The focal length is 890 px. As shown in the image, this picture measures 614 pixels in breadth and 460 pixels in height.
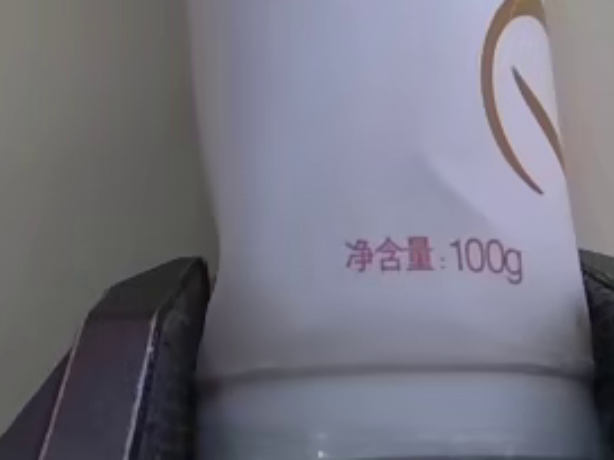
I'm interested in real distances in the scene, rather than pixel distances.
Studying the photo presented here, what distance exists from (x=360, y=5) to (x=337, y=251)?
1.00 inches

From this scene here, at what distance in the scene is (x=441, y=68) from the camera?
0.283 ft

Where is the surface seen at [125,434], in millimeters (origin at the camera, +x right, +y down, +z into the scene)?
(-13, 15, 65)

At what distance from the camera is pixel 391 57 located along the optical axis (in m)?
0.087

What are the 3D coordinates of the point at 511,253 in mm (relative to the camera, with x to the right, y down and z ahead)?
(19, 2, 81)

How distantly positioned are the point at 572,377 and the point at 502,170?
2.0cm

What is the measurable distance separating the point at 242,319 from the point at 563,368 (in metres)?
0.030

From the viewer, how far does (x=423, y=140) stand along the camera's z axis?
8.3 cm

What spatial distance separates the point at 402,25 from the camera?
3.47 inches

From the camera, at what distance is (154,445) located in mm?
67

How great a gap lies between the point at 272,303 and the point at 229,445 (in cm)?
1.3

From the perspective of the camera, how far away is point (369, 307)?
8.1 centimetres

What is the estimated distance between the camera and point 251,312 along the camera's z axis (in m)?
0.083

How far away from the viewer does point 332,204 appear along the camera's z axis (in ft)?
0.270

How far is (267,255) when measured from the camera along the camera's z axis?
0.083 meters

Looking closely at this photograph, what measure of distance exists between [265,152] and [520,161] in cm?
2.4

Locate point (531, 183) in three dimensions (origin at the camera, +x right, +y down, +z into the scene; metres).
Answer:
(0.021, -0.004, 0.085)
